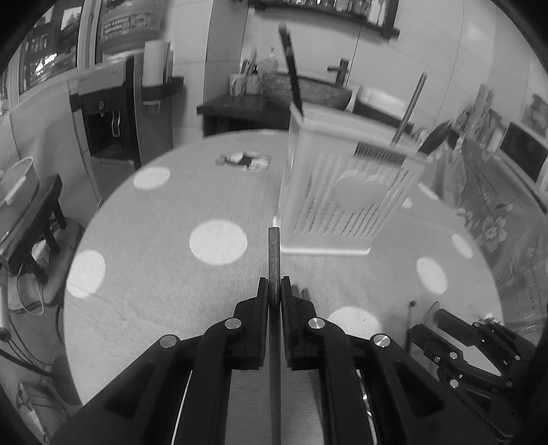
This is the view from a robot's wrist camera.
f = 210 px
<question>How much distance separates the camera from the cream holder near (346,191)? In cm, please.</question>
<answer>18.7 centimeters</answer>
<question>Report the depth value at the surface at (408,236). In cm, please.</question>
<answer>31.5 centimeters</answer>
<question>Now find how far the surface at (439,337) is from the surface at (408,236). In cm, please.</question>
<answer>24.4 centimeters</answer>
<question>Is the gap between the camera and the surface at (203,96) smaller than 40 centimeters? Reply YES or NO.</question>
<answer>NO</answer>
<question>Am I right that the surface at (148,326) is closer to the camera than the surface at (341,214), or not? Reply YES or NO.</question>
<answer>YES</answer>
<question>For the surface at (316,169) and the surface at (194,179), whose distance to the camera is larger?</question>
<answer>the surface at (194,179)</answer>
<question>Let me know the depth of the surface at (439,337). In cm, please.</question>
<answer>10.8 centimeters</answer>
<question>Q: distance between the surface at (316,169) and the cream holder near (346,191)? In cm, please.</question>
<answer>3.9 centimeters</answer>
